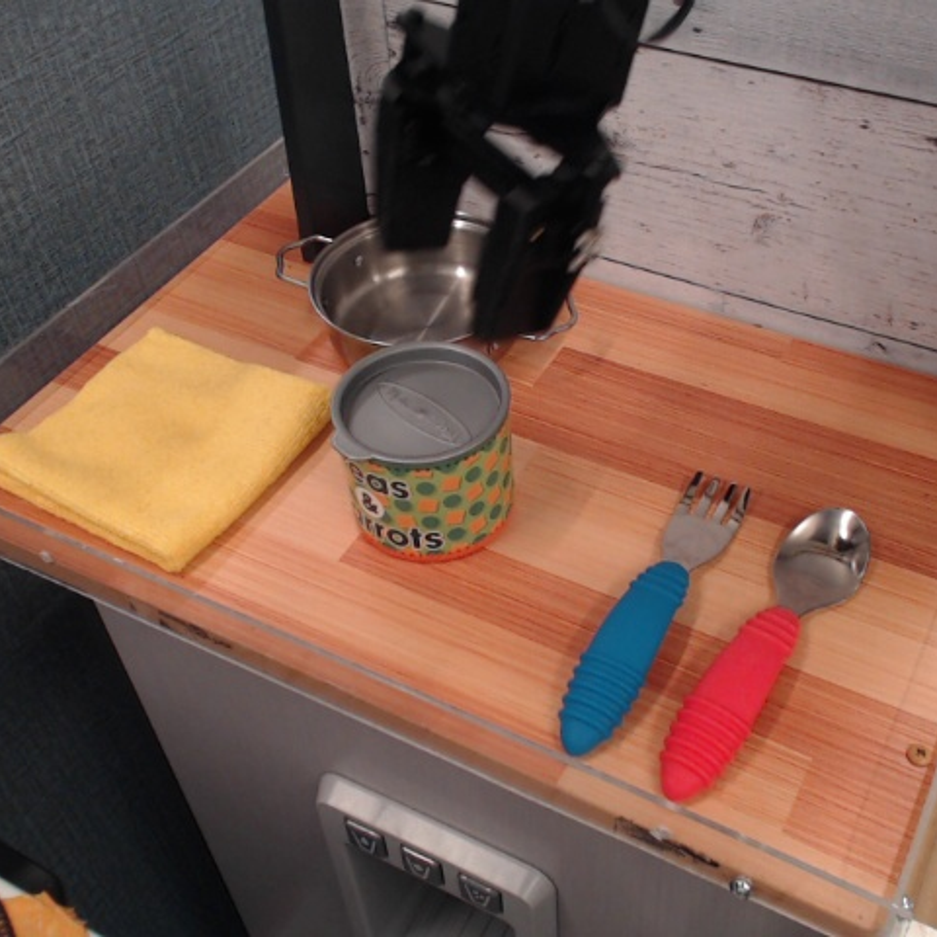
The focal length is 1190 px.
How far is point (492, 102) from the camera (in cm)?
31.8
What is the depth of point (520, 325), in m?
0.35
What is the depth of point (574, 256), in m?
0.32
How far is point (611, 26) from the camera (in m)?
0.32
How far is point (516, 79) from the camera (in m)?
0.32
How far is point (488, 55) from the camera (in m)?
0.32
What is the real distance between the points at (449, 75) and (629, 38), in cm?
5.1
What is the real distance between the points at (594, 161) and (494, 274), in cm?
4.4
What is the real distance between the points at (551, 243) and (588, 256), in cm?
1.1
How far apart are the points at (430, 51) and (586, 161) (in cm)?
7.0
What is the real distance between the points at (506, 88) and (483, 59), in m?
0.01
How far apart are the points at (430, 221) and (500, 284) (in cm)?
6.6
